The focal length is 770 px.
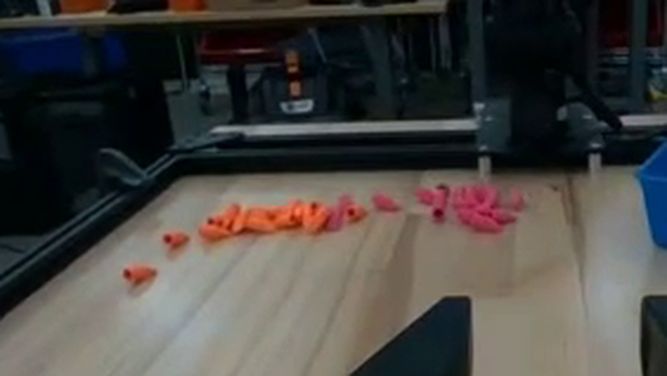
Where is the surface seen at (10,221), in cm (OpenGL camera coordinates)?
(-114.6, -12.4, -310.8)

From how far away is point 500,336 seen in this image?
0.45 metres

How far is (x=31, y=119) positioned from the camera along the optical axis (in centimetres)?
298.3

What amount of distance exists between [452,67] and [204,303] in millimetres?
3007

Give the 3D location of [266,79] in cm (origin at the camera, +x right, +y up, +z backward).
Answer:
(-21.8, 37.9, -279.7)

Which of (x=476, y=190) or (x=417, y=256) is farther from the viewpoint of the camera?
(x=476, y=190)

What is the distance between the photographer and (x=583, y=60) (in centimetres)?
70.4

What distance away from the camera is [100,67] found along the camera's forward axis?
10.858 ft

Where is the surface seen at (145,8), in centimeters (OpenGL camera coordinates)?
(-66.4, 65.8, -303.4)

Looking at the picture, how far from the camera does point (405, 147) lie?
790 mm

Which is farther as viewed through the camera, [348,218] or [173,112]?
[173,112]

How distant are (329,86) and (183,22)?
0.54 metres

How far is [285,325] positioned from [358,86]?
260.6 centimetres

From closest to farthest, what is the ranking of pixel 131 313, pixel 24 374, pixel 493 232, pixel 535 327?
1. pixel 535 327
2. pixel 24 374
3. pixel 131 313
4. pixel 493 232

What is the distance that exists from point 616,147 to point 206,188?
39.9cm

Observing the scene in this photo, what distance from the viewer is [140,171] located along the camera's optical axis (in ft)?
2.52

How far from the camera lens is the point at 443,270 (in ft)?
1.80

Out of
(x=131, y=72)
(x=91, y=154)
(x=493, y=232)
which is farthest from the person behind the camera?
(x=131, y=72)

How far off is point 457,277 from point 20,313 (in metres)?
0.30

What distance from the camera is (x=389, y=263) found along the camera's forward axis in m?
0.57

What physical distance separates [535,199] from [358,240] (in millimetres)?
163

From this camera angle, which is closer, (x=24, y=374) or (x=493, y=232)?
(x=24, y=374)

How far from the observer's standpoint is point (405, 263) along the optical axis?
1.869 feet
